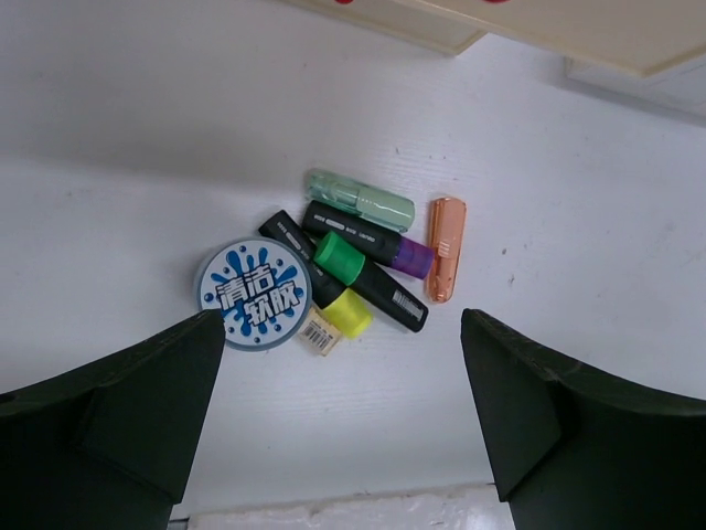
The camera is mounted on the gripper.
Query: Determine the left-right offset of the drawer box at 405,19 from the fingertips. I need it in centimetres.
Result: 4.3 right
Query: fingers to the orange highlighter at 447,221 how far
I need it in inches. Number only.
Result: 8.6
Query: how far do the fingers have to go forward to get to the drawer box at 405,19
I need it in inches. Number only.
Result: 10.2
